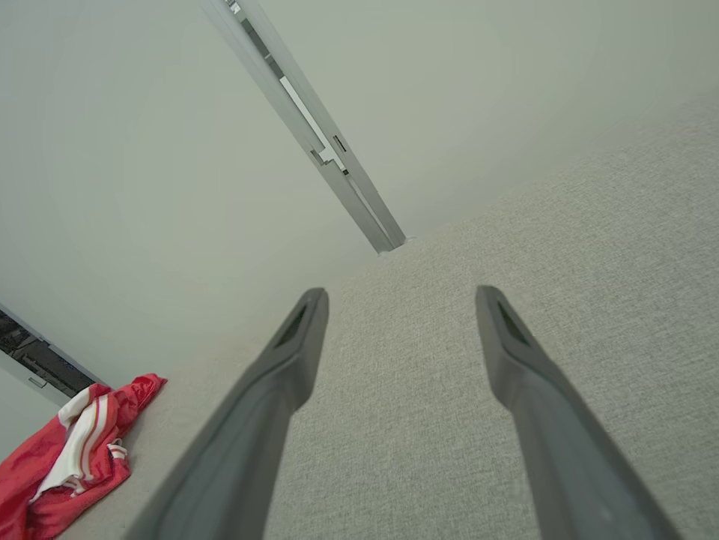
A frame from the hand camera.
Input: Between point column 463, row 265 and point column 694, row 439, which is at greater depth?
Output: Point column 463, row 265
Input: Work out how far point column 344, row 288 is from the camera's viewpoint.
Output: 488 mm
Input: Tell me how far into the scene point column 281, row 169 sits, measured from the camera.
Output: 766 mm
Input: how far away is point column 112, row 173 from the camera in this shot
Output: 811 mm
Input: Could you estimate how far point column 557, row 217 is from the camera?
Output: 333 mm
